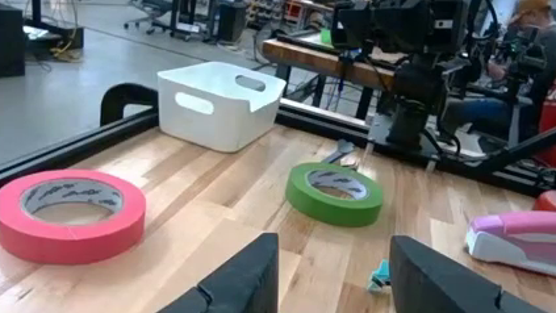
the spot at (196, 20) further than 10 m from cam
Nope.
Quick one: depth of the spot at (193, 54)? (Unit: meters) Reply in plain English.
Roughly 4.39 m from the viewpoint.
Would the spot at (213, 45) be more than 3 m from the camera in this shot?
Yep.
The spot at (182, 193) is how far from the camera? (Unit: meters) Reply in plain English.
0.48 m, roughly.
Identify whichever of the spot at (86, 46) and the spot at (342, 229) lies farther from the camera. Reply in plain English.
the spot at (86, 46)
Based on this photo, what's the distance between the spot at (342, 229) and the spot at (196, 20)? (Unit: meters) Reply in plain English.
I'd say 4.58 m.
